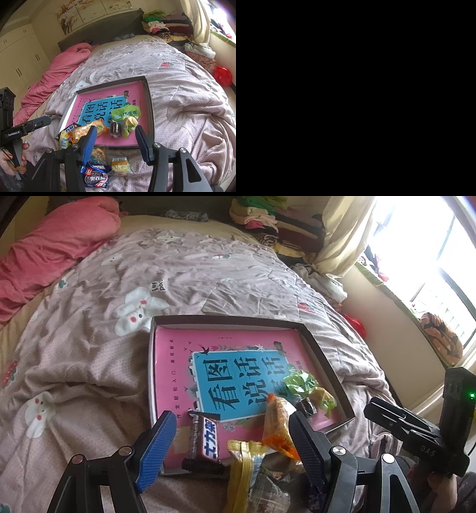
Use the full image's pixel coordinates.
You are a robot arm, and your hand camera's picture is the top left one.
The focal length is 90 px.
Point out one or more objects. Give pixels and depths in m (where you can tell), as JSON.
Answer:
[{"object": "shallow grey box", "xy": [150, 103], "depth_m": 0.222}, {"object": "blue cookie pack", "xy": [95, 175], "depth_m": 0.128}, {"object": "orange cracker pack", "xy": [89, 129]}, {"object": "small dark wrapped cake", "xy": [115, 127], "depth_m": 0.200}, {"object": "red bag", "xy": [222, 75]}, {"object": "small cake pack", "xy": [119, 163], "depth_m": 0.146}]

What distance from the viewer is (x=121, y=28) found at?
1507 millimetres

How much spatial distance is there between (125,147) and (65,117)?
25.6 cm

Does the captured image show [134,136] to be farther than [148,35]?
No

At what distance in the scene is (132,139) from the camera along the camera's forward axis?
7.44 inches

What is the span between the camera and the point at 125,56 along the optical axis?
2.040 ft

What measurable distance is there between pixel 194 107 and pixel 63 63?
0.916 metres

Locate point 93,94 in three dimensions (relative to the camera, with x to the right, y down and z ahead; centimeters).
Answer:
(-10.2, -0.8, 36.7)

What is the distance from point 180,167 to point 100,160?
0.548 ft

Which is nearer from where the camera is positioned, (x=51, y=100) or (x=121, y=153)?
(x=121, y=153)

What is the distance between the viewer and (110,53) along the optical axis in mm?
765

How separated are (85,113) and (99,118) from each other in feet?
0.234

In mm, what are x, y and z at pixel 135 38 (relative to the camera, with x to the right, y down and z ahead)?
(296, -969, 1288)

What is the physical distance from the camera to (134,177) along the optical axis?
0.413ft

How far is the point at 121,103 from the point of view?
281mm

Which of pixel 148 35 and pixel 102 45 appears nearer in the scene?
pixel 148 35

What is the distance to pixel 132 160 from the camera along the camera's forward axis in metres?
0.158

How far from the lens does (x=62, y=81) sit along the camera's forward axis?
69.5cm
